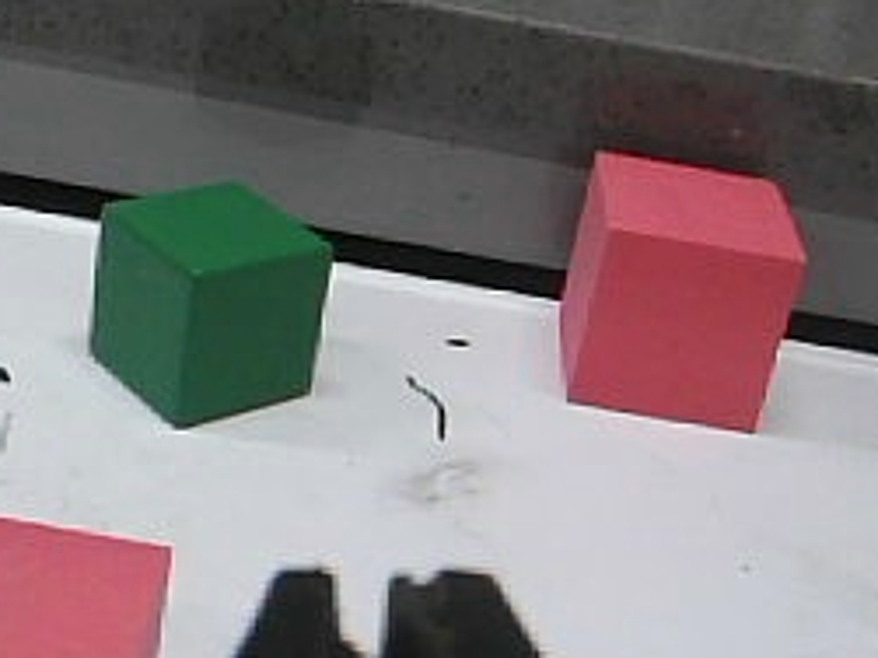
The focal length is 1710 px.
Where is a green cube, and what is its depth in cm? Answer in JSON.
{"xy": [208, 274], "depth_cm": 45.5}
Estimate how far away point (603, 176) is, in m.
0.533
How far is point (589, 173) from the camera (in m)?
0.568
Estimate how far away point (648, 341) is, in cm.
51.2
